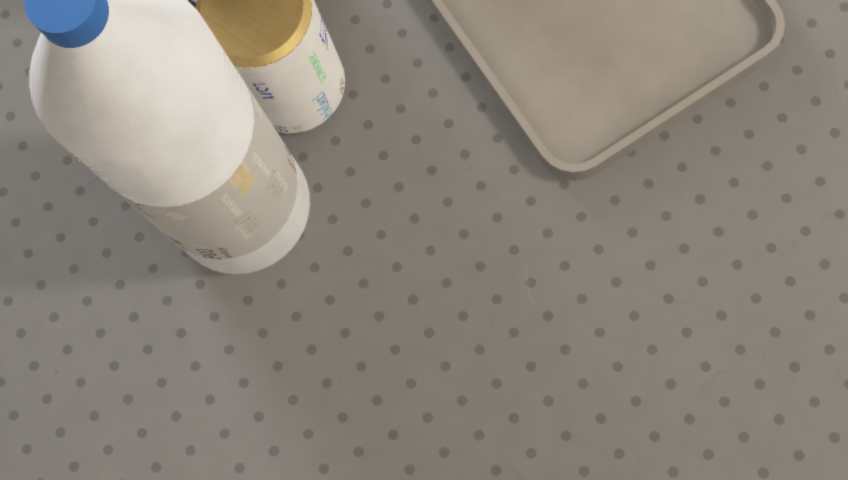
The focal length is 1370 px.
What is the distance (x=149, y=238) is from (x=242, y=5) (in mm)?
178

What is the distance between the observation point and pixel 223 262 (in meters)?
0.811

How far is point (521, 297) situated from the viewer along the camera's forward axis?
81.9cm

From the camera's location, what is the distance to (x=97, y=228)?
0.858 m

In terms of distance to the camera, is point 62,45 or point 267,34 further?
point 267,34

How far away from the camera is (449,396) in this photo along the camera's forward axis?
2.655 feet

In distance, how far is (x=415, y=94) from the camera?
0.858m

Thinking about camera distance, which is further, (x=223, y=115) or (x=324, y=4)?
(x=324, y=4)

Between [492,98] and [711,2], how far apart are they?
0.148 metres

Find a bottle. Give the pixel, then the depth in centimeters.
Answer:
[168, 126], 61.1 centimeters

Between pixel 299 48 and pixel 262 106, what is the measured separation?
0.070m

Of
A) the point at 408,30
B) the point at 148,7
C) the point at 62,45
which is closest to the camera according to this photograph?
the point at 62,45

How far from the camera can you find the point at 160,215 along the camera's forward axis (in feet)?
2.331

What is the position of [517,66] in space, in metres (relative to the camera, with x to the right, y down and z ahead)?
(0.058, -0.108, 0.852)

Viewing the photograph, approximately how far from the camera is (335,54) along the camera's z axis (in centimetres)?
82.8

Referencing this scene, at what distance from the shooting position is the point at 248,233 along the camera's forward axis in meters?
0.771

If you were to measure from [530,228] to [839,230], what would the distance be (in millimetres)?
182

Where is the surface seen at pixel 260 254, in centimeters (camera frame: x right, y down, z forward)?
(-9.7, 0.9, 81.3)
